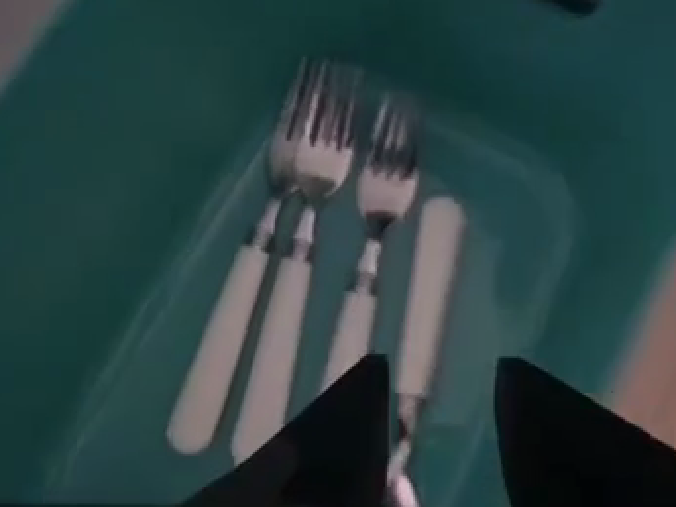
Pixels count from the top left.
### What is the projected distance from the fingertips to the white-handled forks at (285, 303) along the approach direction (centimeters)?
Roughly 14.2 centimeters.

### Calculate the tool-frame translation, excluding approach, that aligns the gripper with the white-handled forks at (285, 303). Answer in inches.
Left 2.2 inches; down 1.6 inches.

